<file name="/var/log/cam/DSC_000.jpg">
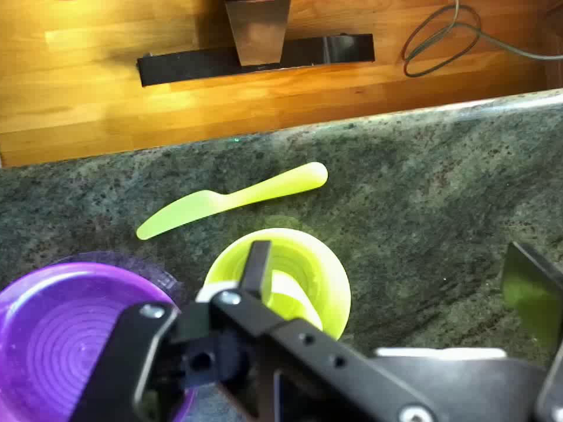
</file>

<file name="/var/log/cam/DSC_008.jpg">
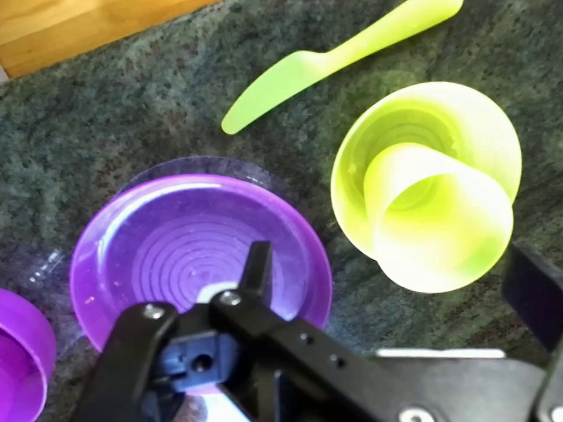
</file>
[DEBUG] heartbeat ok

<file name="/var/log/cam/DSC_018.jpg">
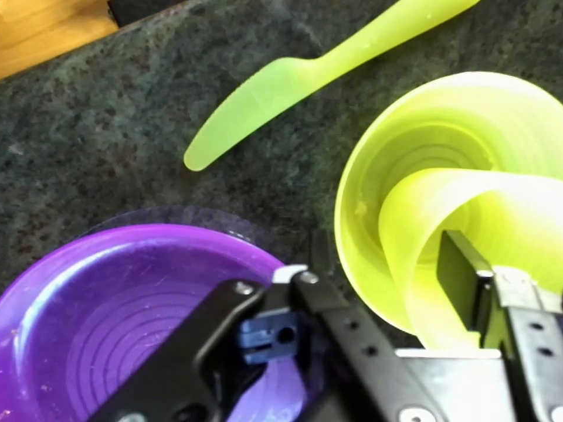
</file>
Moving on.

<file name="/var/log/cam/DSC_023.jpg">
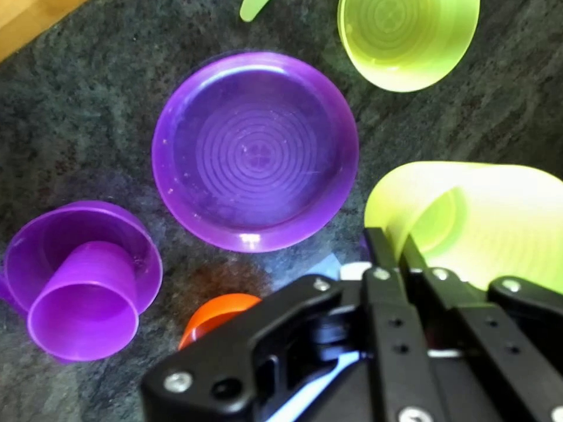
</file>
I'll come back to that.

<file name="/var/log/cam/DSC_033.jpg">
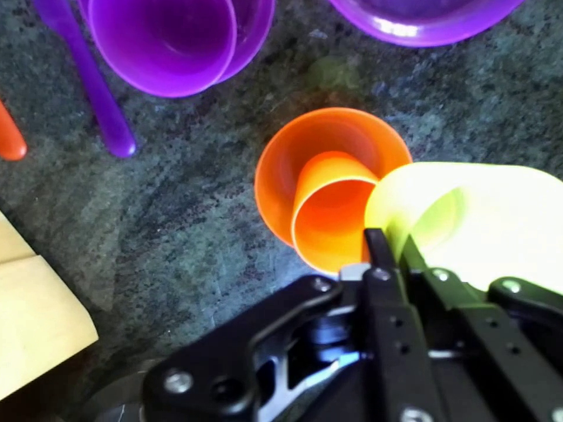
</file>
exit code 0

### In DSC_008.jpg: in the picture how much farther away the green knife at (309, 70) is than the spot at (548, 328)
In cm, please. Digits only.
15

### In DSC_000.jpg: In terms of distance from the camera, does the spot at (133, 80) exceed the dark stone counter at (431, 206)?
Yes

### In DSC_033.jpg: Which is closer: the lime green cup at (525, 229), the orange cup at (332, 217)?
lime green cup

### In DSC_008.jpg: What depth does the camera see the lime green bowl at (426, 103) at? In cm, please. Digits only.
28

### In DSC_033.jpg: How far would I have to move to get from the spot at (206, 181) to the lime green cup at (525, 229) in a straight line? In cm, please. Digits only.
25

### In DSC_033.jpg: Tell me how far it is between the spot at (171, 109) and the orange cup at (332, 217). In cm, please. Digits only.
16

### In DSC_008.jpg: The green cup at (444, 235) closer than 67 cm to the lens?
Yes

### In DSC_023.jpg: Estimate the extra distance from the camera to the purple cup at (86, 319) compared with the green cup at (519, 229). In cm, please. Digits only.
21

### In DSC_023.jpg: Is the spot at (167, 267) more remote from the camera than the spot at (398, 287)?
Yes

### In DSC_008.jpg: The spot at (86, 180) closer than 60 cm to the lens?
Yes

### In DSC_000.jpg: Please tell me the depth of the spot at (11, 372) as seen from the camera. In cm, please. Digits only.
39

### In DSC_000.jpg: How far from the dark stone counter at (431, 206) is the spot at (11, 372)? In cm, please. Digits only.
40

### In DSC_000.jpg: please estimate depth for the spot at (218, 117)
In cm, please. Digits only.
128

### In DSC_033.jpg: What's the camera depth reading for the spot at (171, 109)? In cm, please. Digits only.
34

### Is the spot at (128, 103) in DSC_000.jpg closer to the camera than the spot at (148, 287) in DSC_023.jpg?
No

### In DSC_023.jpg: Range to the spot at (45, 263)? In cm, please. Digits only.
40

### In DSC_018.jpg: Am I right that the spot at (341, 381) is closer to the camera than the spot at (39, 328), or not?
Yes

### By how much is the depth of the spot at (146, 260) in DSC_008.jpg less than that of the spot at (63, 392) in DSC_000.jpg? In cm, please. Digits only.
7

